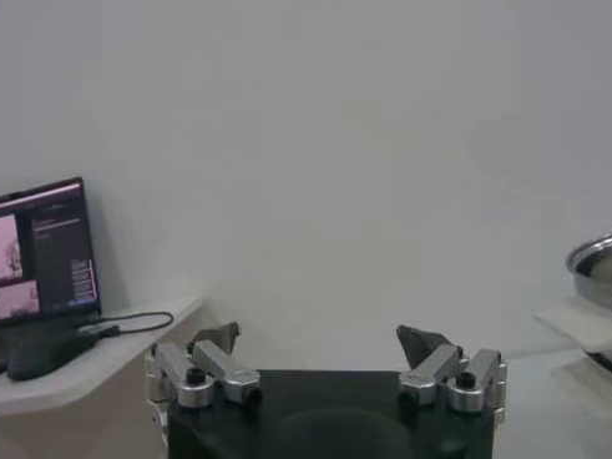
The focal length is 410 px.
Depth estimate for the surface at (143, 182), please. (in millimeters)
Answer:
The depth is 739 millimeters.
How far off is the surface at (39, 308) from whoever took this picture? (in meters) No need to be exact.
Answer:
Roughly 0.74 meters.
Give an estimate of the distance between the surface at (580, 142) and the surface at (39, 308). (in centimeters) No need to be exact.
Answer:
Approximately 96 centimeters.
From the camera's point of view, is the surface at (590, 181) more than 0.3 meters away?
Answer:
yes
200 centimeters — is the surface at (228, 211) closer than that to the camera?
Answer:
yes
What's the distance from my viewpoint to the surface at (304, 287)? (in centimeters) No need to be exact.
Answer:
I'd say 71 centimeters.
